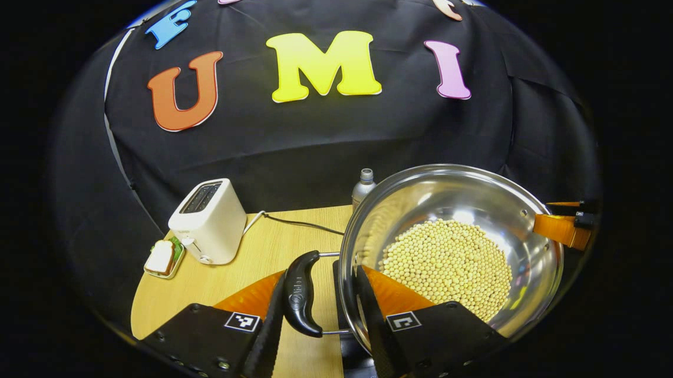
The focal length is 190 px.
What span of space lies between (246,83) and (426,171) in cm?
56.3

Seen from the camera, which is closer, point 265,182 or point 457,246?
point 457,246

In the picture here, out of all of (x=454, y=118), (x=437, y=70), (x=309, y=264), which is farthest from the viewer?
(x=454, y=118)

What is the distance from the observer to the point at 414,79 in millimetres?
479

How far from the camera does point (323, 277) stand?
346 millimetres

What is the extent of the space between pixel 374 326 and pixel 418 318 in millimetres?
22

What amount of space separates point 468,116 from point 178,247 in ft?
3.522

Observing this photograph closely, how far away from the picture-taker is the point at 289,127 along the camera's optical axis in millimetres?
538

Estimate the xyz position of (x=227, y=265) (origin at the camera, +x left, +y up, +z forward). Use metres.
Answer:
(0.264, -0.212, 0.369)

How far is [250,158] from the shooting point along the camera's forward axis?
1.836 feet

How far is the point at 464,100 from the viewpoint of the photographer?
0.500 meters

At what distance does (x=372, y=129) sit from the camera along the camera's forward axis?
0.569 metres

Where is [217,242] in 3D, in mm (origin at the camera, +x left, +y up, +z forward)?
(259, -132, 336)

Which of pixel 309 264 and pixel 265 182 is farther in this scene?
pixel 265 182

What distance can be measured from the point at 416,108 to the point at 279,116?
0.440 meters

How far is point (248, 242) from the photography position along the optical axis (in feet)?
1.447

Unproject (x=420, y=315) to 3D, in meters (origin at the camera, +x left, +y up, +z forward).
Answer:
(-0.039, -0.065, 0.061)

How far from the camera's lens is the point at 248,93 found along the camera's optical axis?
0.461 m

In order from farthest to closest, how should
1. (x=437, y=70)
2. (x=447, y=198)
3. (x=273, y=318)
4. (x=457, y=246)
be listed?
(x=437, y=70), (x=447, y=198), (x=457, y=246), (x=273, y=318)

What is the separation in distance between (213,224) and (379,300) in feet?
1.232

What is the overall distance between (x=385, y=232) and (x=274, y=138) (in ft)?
1.600

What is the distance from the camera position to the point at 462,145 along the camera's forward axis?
0.590 m

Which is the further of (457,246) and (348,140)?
(348,140)
